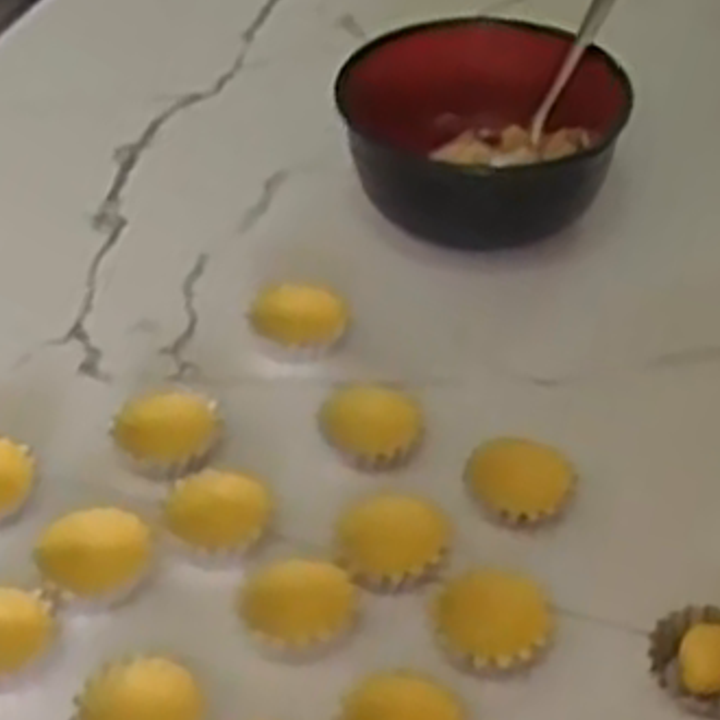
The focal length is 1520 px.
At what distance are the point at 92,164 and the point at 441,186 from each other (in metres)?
0.23

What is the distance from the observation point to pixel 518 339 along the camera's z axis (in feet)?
2.25

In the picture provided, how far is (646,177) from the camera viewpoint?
737 millimetres

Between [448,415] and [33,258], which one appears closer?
[448,415]

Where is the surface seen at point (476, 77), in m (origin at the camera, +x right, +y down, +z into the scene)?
(0.059, -0.143, 0.760)

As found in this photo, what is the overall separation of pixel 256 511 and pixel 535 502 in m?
0.11

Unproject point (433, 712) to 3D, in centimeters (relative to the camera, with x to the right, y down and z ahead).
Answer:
(2.6, 12.4, 53.8)

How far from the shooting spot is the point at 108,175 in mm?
825

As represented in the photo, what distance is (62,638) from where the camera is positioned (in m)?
0.57

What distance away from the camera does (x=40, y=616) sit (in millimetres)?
571

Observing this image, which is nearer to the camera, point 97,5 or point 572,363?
point 572,363

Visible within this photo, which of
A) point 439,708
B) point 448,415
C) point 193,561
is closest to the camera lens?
point 439,708

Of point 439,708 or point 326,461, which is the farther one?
point 326,461

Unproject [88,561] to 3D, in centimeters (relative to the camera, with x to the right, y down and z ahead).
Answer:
(-10.4, 7.8, 59.3)

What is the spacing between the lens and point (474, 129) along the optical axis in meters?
0.77

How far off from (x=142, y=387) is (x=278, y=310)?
7.0 cm

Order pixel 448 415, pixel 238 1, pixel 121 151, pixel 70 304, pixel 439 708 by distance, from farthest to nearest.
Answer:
pixel 238 1 → pixel 121 151 → pixel 70 304 → pixel 448 415 → pixel 439 708

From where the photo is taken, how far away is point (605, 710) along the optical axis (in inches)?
20.83

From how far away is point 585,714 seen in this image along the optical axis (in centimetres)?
52.8

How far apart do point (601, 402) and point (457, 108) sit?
18.5 cm

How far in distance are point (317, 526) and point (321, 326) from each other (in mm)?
119

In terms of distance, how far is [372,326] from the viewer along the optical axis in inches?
27.51

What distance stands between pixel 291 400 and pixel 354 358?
0.04 metres
